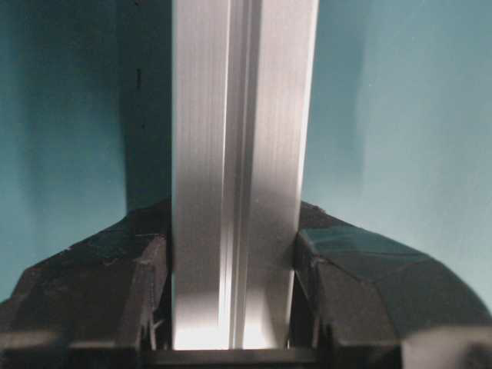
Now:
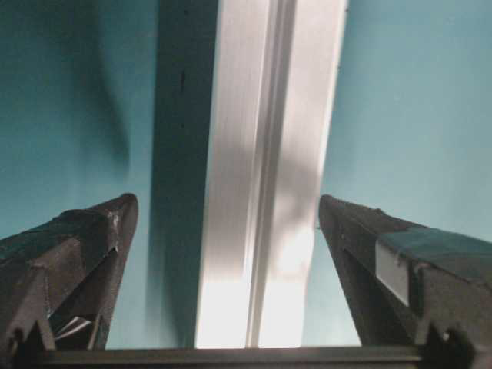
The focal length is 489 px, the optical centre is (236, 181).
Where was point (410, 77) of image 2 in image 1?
[413, 61]
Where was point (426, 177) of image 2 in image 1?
[431, 171]
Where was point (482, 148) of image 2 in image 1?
out of view
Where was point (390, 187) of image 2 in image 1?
[391, 183]
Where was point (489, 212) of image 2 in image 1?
out of view
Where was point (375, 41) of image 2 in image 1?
[374, 21]
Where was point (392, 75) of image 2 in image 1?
[393, 60]
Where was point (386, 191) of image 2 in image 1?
[387, 187]
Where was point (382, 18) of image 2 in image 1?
out of view
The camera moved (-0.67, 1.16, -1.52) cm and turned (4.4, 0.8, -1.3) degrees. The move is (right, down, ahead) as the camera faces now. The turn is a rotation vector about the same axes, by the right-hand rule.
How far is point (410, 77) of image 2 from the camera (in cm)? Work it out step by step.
Match in image 1: (413, 61)
Lens distortion: small
Corrected for the turn = (413, 61) rotated by (-4.4, -0.8, 1.3) degrees = (405, 104)
Parallax in y = 104 - 77 = 27 px
Pixels from centre = 104 - 181 = -77 px
Depth = (focal length * move down - pixels from centre * move ahead) / parallax = (489 * 1.16 - (-77) * (-1.52)) / 27 = (567.24 - 117.04) / 27 = 450.2 / 27 = 16.7 cm
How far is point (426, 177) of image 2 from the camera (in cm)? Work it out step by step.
Match in image 1: (431, 171)
Lens distortion: small
Corrected for the turn = (431, 171) rotated by (-4.4, -0.8, 1.3) degrees = (423, 213)
Parallax in y = 213 - 177 = 36 px
Pixels from centre = 213 - 181 = 32 px
Depth = (focal length * move down - pixels from centre * move ahead) / parallax = (489 * 1.16 - 32 * (-1.52)) / 36 = (567.24 - (-48.64)) / 36 = 615.88 / 36 = 17.1 cm
